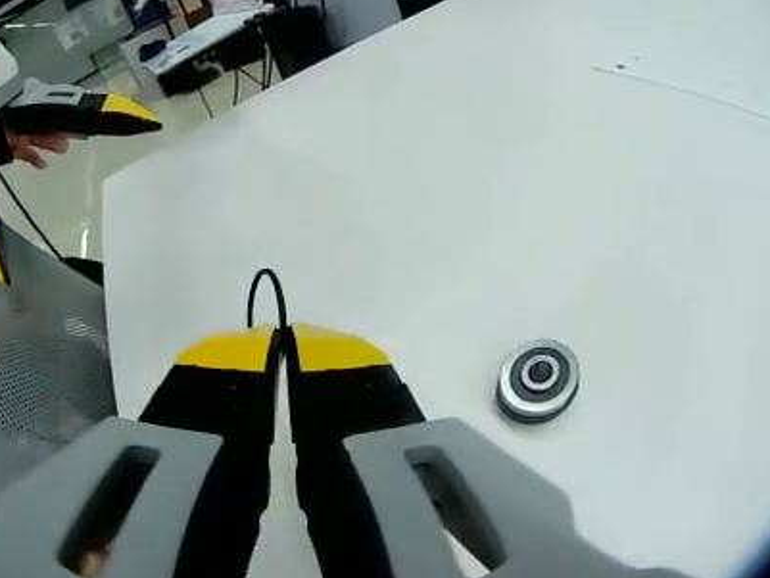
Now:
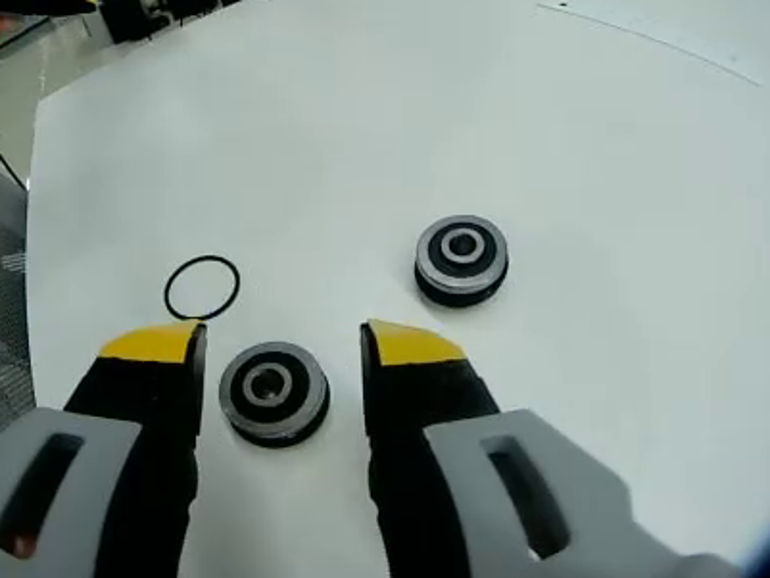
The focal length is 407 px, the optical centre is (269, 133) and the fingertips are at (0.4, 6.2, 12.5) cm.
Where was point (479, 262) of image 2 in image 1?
[555, 385]
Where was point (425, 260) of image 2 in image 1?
[506, 388]
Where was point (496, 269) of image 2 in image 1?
[568, 391]
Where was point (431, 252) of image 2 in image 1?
[512, 381]
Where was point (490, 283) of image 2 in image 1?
[563, 403]
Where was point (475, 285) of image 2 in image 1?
[552, 406]
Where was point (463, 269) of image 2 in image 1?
[542, 394]
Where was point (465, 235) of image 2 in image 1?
[543, 361]
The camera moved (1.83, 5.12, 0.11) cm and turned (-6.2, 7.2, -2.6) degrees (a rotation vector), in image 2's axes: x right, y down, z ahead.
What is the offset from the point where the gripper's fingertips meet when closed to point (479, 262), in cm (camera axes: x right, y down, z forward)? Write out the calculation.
In image 1: (555, 385)
Lens distortion: too large to triangulate
Depth by eye ≈ 15.0 cm
Right of the camera ≈ 8.9 cm
Down from the camera ≈ 5.4 cm
From the fingertips = (right, down, depth) − fingertips = (8.9, 5.4, 15.0) − (0.4, 6.2, 12.5) = (8.5, -0.8, 2.5) cm
If I closed now, would that point be between the fingertips? no
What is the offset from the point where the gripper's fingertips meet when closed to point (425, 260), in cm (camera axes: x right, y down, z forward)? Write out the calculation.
In image 1: (506, 388)
Lens distortion: too large to triangulate
Depth by eye ≈ 16.2 cm
Right of the camera ≈ 6.8 cm
Down from the camera ≈ 5.5 cm
From the fingertips = (right, down, depth) − fingertips = (6.8, 5.5, 16.2) − (0.4, 6.2, 12.5) = (6.4, -0.7, 3.7) cm
If I closed now, would that point be between the fingertips? no
